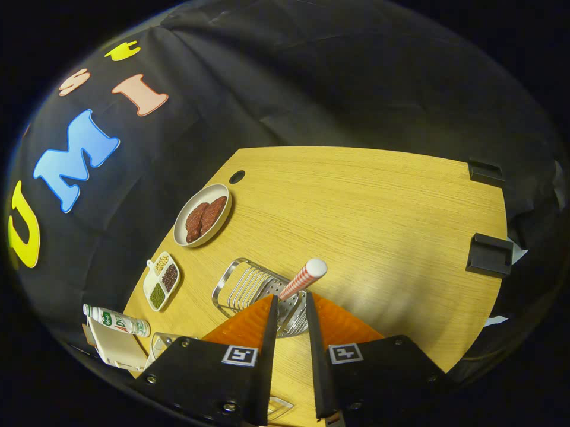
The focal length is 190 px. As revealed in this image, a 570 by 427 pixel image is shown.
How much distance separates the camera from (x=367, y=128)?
2.022 feet

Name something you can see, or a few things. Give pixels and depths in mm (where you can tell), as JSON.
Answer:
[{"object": "bottle", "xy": [117, 321]}, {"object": "white box", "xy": [116, 350]}, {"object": "wire basket", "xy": [243, 284]}, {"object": "round plate", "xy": [187, 237], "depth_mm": 399}, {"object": "red-and-white checked handle", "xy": [304, 277]}, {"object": "small divided dish", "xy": [162, 280], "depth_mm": 356}]

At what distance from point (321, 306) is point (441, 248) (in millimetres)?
163

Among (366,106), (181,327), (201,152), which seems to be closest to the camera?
(181,327)

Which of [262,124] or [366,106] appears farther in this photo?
[262,124]

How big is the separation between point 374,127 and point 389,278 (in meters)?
0.639

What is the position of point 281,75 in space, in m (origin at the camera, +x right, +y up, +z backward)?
(-0.023, 0.678, -0.626)

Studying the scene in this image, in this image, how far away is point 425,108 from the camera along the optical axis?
38.6 cm

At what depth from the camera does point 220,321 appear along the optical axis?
0.816ft

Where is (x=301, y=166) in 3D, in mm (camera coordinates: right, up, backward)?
(33, 110, -381)

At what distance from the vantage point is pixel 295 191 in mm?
345

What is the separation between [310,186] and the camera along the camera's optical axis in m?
0.334

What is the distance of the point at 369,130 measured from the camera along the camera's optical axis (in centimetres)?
61.8

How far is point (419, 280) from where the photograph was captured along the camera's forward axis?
0.161 metres

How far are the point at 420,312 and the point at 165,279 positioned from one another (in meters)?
0.466

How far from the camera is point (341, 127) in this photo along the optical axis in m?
0.699

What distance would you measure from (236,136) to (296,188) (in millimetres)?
720

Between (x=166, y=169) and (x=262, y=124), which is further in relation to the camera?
(x=262, y=124)
